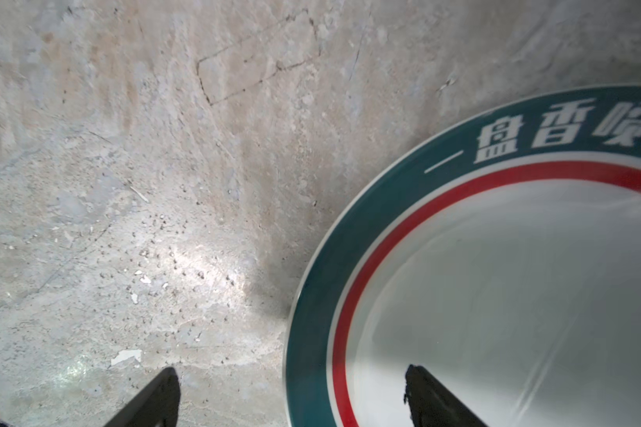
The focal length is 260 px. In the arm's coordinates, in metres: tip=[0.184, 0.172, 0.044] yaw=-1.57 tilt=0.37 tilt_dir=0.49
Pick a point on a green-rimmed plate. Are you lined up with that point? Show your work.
Green-rimmed plate: at (474, 284)
Spot straight below the gripper: (295, 354)
Offset right in the picture ≈ 0.076 m
Offset up in the picture ≈ 0.025 m
Picture right, in the arm's axes = (cos(yaw), sin(yaw)) = (cos(-1.57), sin(-1.57)) = (0.001, -1.000)
Picture up, in the arm's axes = (-sin(yaw), cos(yaw)) = (1.000, 0.001)
Move = offset right × picture right + offset up × picture up = 0.076 × (0.001, -1.000) + 0.025 × (1.000, 0.001) = (0.025, -0.076) m
Target = tip + move = (0.184, 0.172) + (0.025, -0.076) = (0.209, 0.096) m
Length of the move = √(0.025² + (-0.076)²) = 0.080 m
Lined up (within 0.02 m)? 0.080 ≥ 0.02, so no
